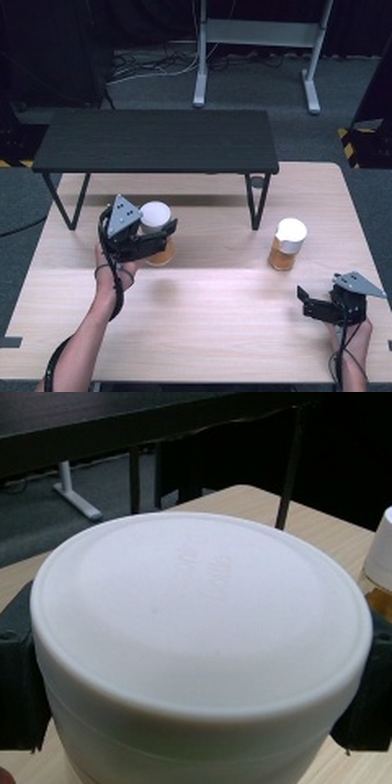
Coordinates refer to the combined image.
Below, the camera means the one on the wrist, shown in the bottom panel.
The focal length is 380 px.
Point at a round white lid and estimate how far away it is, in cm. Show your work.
Pixel: (203, 625)
Opposite edges: (31, 605), (369, 622)
Apparent size = sqrt((369 - 31)^2 + (622 - 605)^2) = 338 px
Physical size ≈ 6.2 cm
Distance from the camera = focal length * physical size / apparent size = 380 * 6.2 / 338 = 7.0 cm
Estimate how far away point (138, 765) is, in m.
0.062
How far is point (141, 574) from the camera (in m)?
0.076
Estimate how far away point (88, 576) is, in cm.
7.5
